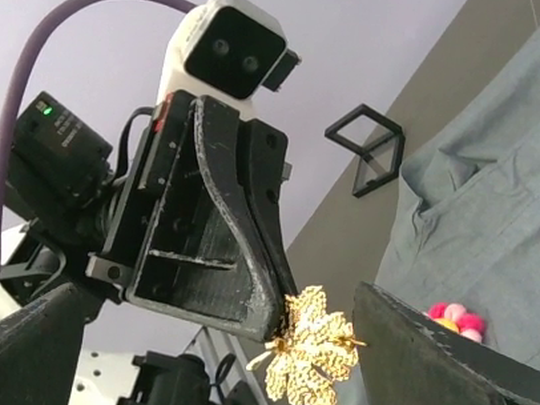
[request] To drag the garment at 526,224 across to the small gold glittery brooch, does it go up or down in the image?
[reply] down
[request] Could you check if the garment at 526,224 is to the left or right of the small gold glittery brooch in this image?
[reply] right
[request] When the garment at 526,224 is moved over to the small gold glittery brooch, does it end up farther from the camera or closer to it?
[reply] closer
